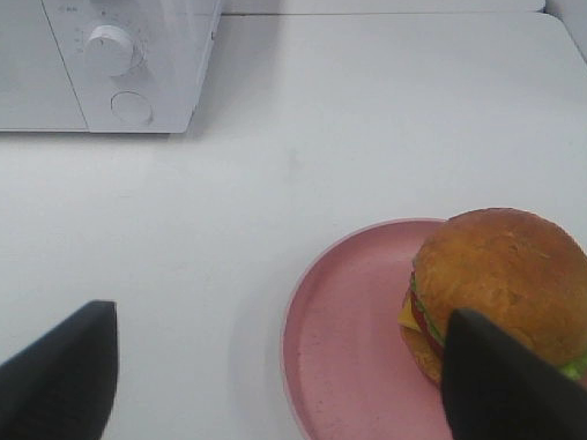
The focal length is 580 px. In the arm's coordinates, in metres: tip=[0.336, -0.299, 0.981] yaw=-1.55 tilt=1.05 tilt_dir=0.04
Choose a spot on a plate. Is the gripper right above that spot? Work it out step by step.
Plate: at (339, 366)
Where the gripper would land: below the picture
Offset right in the picture ≈ 0.029 m
Offset up in the picture ≈ 0.097 m
Picture right, in the arm's axes = (cos(yaw), sin(yaw)) = (cos(-1.55), sin(-1.55)) = (0.021, -1.000)
Picture up, in the arm's axes = (-sin(yaw), cos(yaw)) = (1.000, 0.021)
Move = offset right × picture right + offset up × picture up = 0.029 × (0.021, -1.000) + 0.097 × (1.000, 0.021) = (0.098, -0.027) m
Target = tip + move = (0.336, -0.299) + (0.098, -0.027) = (0.434, -0.326) m
Distance to move = √(0.098² + (-0.027)²) = 0.102 m
Lined up (within 0.02 m)? 0.102 ≥ 0.02, so no
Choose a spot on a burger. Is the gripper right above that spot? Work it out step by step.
Burger: at (505, 284)
Where the gripper would land: below the picture
Offset right in the picture ≈ 0.109 m
Offset up in the picture ≈ 0.098 m
Picture right, in the arm's axes = (cos(yaw), sin(yaw)) = (cos(-1.55), sin(-1.55)) = (0.021, -1.000)
Picture up, in the arm's axes = (-sin(yaw), cos(yaw)) = (1.000, 0.021)
Move = offset right × picture right + offset up × picture up = 0.109 × (0.021, -1.000) + 0.098 × (1.000, 0.021) = (0.100, -0.107) m
Target = tip + move = (0.336, -0.299) + (0.100, -0.107) = (0.436, -0.406) m
Distance to move = √(0.100² + (-0.107)²) = 0.146 m
Lined up (within 0.02 m)? 0.146 ≥ 0.02, so no
